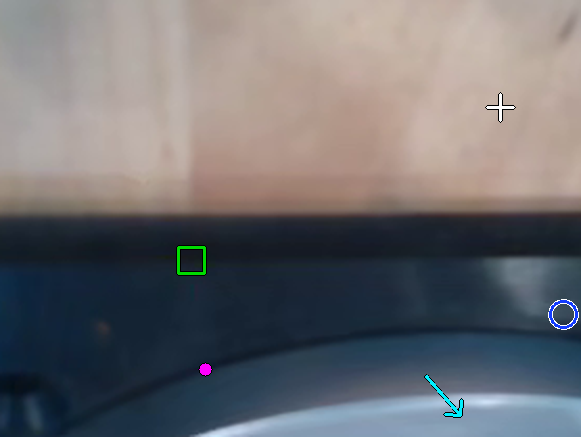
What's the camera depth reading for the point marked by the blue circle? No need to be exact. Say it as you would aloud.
Five inches
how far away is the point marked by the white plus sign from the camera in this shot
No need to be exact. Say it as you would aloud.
Five inches
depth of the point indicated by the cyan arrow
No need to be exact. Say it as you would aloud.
Five inches
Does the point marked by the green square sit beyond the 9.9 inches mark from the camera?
No
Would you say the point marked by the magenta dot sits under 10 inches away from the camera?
Yes
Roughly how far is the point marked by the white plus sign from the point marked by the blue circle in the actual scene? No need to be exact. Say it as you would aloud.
One inch
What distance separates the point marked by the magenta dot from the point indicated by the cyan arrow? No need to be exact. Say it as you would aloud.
One inch
